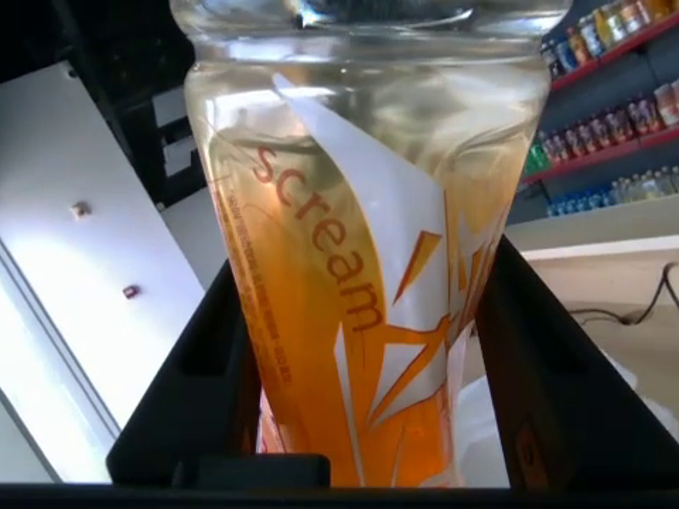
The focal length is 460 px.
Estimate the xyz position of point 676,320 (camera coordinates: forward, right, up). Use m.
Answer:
(0.650, 0.476, -0.093)

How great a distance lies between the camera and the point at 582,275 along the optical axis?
0.845 metres

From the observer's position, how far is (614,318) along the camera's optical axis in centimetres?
75.1

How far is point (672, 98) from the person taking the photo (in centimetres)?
188.1

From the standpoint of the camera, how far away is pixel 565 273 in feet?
2.893

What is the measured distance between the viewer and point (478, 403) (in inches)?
24.82

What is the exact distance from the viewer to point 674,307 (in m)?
0.682

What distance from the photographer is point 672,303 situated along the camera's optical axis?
2.264 feet

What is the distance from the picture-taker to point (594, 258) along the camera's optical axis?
31.18 inches

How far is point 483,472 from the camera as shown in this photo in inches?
22.42

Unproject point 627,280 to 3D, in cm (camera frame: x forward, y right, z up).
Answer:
(75.4, 47.1, -4.3)
